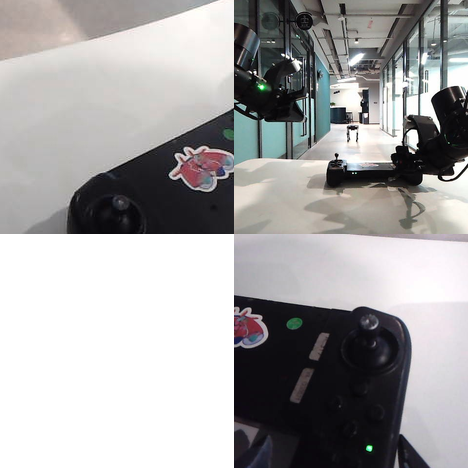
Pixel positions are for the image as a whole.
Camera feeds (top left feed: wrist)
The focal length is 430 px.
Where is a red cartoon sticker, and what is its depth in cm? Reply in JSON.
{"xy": [203, 168], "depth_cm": 28.4}
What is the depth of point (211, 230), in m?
0.256
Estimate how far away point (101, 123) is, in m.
0.330
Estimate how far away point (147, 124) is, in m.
0.338
